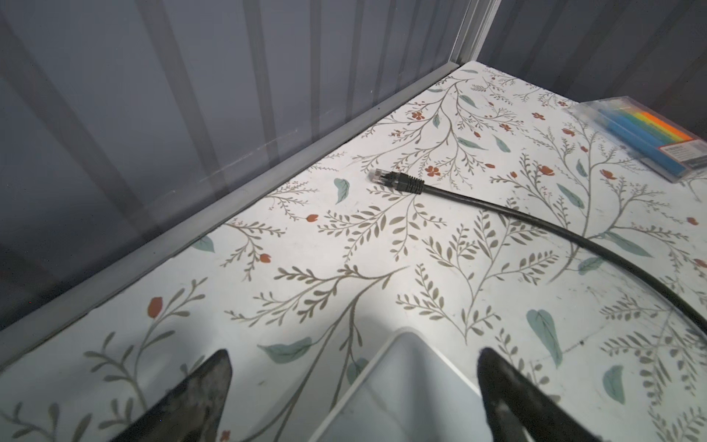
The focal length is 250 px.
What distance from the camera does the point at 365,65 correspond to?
278 mm

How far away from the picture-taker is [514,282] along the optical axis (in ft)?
0.573

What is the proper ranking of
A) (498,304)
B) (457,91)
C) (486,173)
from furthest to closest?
(457,91) > (486,173) > (498,304)

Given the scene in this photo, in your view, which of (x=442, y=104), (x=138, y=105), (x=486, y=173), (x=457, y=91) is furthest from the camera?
(x=457, y=91)

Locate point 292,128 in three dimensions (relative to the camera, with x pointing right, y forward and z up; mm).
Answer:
(-59, 241, 83)

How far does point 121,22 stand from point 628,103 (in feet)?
1.765

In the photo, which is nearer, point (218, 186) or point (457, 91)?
point (218, 186)

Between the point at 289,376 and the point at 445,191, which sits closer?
the point at 289,376

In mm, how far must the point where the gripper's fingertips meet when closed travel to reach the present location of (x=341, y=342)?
47

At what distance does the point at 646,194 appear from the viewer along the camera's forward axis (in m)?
0.255

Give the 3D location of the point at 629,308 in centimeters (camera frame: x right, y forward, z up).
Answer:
(19.2, 17.3, -5.7)

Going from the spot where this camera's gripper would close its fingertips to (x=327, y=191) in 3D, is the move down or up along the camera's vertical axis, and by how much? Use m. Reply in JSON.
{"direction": "up", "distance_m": 0.073}

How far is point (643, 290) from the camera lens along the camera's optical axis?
0.182m

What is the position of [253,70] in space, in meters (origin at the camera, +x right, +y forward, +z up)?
(-0.073, 0.180, 0.102)

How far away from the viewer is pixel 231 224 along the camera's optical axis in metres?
0.175

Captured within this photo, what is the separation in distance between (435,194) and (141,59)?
210 mm

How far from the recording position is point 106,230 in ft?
0.521

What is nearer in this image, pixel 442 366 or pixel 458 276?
pixel 442 366

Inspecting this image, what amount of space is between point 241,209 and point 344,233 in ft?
0.261

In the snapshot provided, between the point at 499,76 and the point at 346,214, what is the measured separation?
14.90 inches

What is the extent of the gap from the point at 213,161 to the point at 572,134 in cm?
40.6

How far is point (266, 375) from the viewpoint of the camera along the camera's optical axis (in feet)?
0.410

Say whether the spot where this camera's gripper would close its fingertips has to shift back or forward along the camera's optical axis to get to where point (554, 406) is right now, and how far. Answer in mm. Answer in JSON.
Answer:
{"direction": "back", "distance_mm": 27}

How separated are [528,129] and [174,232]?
1.271ft

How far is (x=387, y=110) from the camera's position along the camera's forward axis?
12.30 inches

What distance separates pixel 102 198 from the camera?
14.8 centimetres

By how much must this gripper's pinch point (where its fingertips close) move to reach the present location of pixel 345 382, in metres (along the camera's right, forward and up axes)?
(-0.003, 0.034, -0.027)
